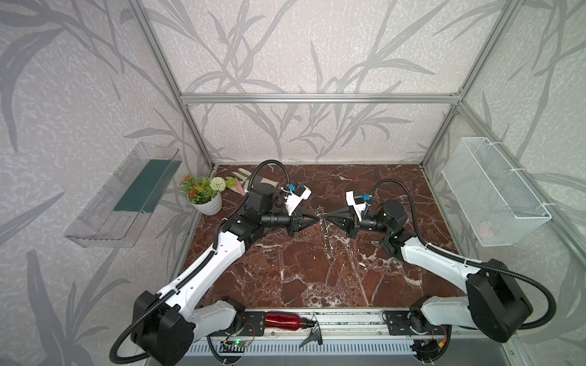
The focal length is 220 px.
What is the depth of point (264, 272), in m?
0.866
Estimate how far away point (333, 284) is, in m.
0.837
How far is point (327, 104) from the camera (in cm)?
102.7
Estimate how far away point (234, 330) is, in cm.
66.7
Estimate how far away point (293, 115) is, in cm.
106.0
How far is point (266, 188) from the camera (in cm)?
59.9
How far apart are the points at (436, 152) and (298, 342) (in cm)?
107.8
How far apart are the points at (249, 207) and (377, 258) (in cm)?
58.7
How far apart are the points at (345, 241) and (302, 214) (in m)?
0.378
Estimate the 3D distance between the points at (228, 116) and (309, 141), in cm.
41.0
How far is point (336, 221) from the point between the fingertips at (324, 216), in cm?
4.2
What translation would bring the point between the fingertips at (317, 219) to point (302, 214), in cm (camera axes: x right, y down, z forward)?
-4.7, -2.0, -4.6
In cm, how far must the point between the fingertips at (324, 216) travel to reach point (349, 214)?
7.8
